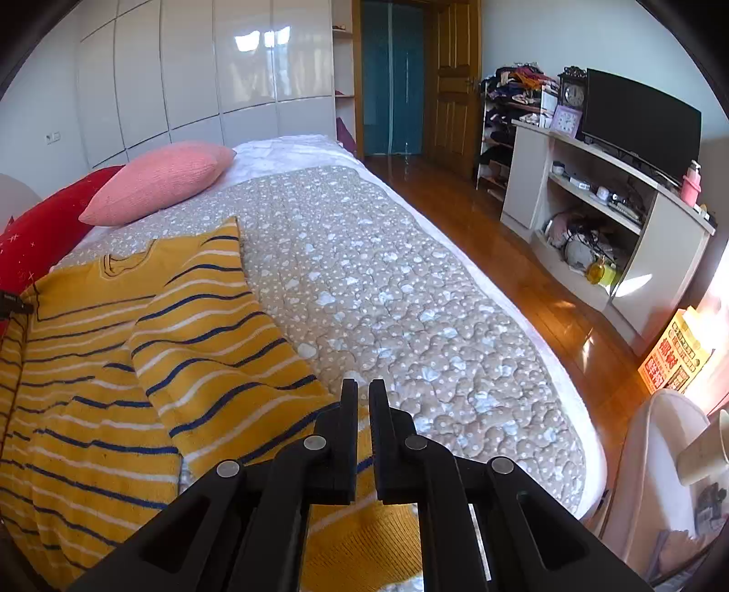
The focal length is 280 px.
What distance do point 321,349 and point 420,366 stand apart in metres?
0.080

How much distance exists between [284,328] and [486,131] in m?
2.247

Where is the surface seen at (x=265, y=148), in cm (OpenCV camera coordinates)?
(-36.9, -65.2, 91.9)

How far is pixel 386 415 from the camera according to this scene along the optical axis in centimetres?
9.4

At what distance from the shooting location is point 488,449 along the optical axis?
161 mm

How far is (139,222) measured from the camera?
19.55 inches

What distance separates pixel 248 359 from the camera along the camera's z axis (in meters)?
0.204

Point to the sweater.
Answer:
(91,400)

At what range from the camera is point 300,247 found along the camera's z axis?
341 millimetres

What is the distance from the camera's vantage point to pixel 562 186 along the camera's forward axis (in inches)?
37.94

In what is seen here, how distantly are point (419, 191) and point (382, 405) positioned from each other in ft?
7.200

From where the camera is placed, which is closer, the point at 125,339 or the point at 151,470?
the point at 151,470

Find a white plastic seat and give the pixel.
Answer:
(656, 455)

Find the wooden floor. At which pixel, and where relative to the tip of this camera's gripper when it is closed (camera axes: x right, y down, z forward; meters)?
[523,273], offset (0.835, -0.239, 1.111)

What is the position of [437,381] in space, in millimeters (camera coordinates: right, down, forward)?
(59, 51, 201)

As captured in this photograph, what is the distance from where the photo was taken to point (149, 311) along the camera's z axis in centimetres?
23.0

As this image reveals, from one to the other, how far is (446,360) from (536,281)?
50.77 inches

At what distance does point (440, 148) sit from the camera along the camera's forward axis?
247.1cm

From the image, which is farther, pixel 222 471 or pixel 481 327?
pixel 481 327

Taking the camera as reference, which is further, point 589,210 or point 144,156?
point 589,210
